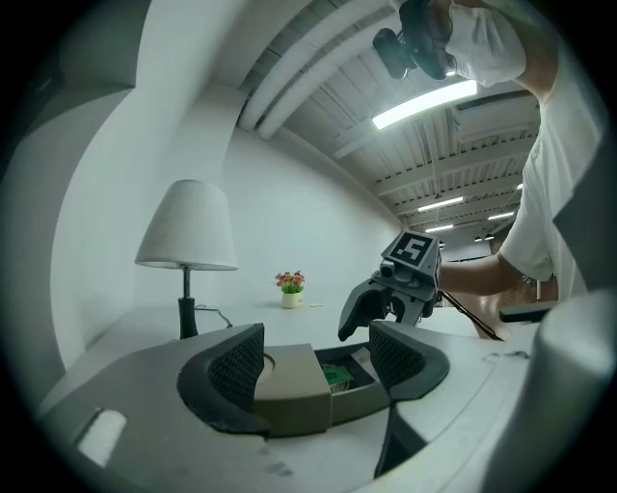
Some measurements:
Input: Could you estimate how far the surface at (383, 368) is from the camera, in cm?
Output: Roughly 6.2 cm from the viewpoint.
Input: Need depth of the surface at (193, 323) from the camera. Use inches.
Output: The surface at (193, 323) sits about 9.1 in away.
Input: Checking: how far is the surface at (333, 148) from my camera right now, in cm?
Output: Maybe 216.2 cm.
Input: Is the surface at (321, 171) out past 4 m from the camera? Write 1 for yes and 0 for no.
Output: 0
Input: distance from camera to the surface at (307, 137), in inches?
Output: Maybe 74.7 in.
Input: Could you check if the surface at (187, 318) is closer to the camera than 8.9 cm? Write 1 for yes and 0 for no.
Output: 0
